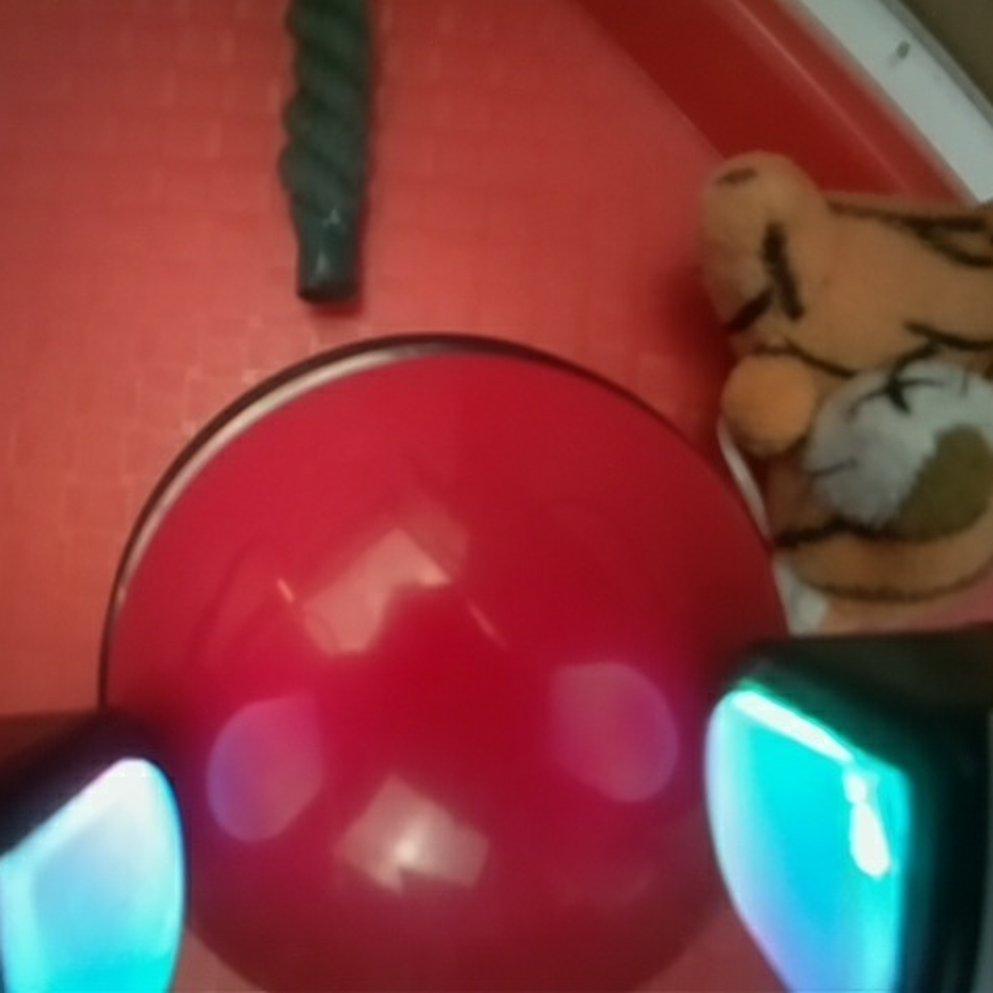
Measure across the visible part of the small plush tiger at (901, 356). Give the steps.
Physical span ≈ 5.1 cm
Opposite edges: (873, 608), (919, 203)
Span in pixels = √((919 − 873)² + (608 − 203)²) = 408 px
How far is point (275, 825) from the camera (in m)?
0.061
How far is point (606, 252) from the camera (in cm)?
10.7
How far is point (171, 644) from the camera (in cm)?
6.5
